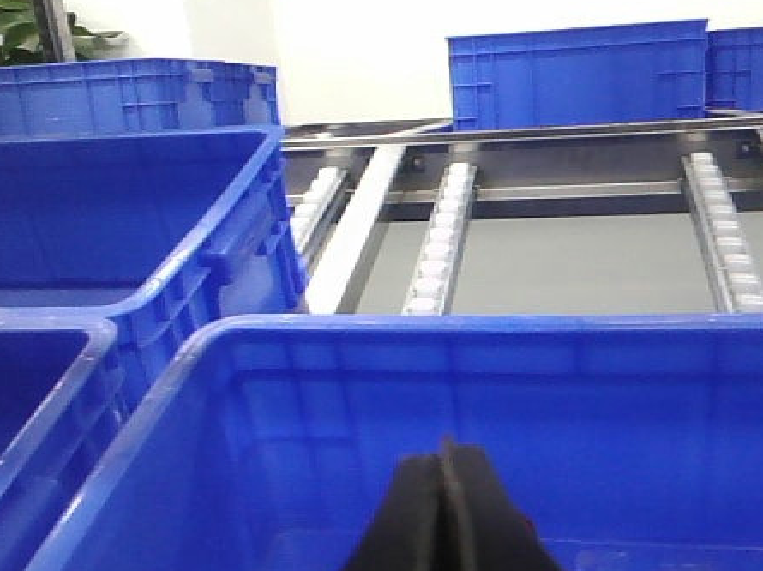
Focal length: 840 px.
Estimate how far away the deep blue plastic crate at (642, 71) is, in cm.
141.4
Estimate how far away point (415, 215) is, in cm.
112.5
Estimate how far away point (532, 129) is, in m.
1.129
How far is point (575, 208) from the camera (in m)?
1.107
